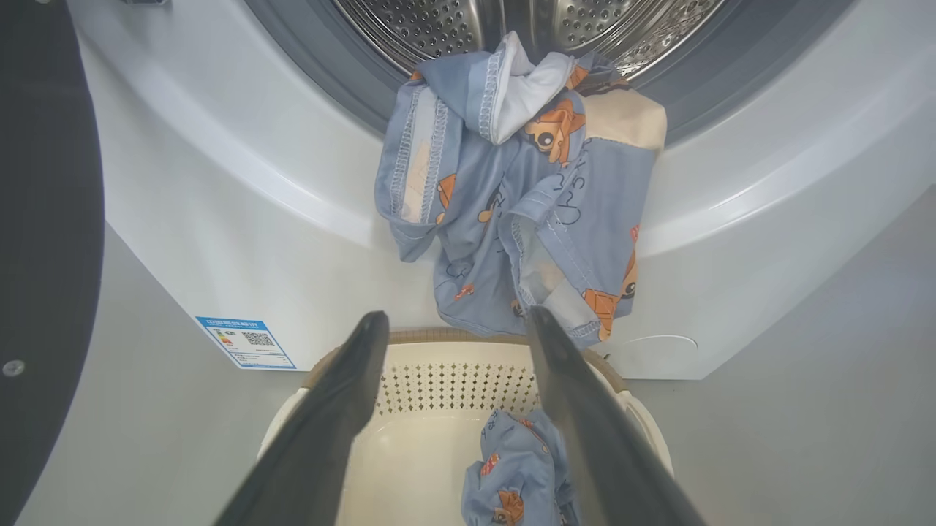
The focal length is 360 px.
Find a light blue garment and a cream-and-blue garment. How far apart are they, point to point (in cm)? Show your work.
Light blue garment: at (518, 484), depth ≈ 29.8 cm
Cream-and-blue garment: at (518, 158), depth ≈ 20.8 cm
Gap in the image plane ≈ 25.2 cm
Depth gap = 29.8 - 20.8 = 9.0 cm
Total distance = √(gap in the image plane² + depth gap²) = √(25.2² + 9.0²) = 26.8 cm
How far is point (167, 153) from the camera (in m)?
0.205
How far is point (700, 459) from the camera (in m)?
0.401
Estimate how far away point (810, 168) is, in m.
0.219
